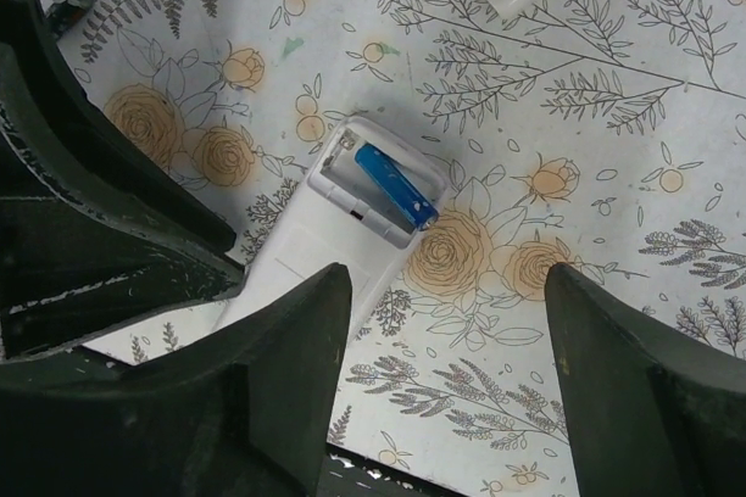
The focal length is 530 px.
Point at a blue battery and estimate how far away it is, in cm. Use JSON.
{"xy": [374, 162], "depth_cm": 20.8}
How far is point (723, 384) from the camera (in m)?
0.065
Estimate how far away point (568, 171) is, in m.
0.216
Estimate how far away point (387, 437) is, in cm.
24.6
